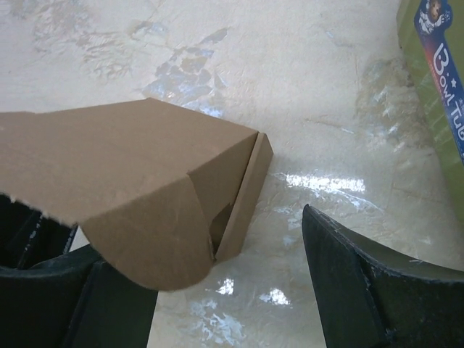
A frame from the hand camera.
Q1. Where along the depth axis is the box near (158, 179), counting from the camera? No need to be exact.
A1. 12 cm

Q2. What's the forward offset of the blue cartoon sticker near (433, 16) from the fingertips along the tool axis? No need to be exact.
A2. 10 cm

Q3. how far left-right is the box near (158, 179) relative to the hand
No need to be exact.
A3. left by 3 cm

Q4. Estimate the left/right move needed to align the gripper with the blue cartoon sticker near (433, 16). No need to be exact.
A4. right by 12 cm

